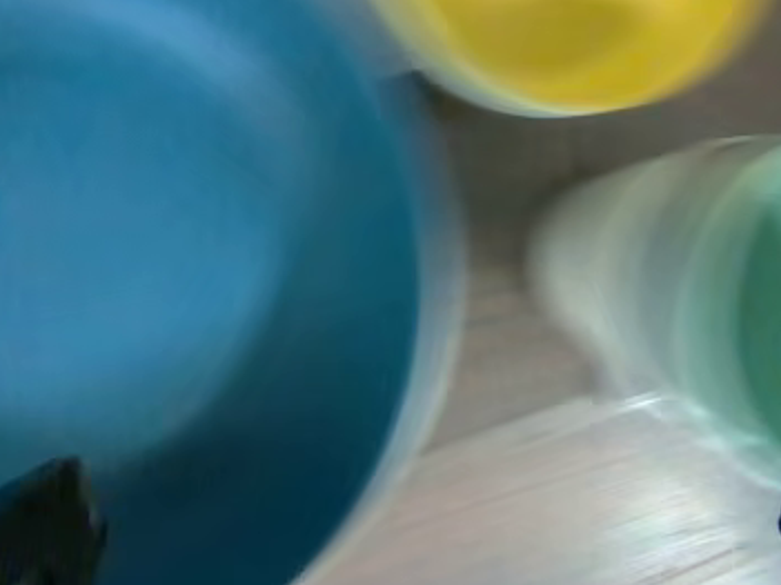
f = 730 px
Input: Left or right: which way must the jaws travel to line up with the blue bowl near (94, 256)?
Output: left
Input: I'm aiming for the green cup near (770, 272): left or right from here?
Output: right
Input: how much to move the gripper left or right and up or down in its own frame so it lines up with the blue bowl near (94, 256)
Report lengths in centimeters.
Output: 10cm left / 3cm down
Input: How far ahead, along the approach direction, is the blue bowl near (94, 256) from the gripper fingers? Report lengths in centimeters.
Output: 12cm
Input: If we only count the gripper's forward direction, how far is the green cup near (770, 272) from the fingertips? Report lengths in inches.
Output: 4in
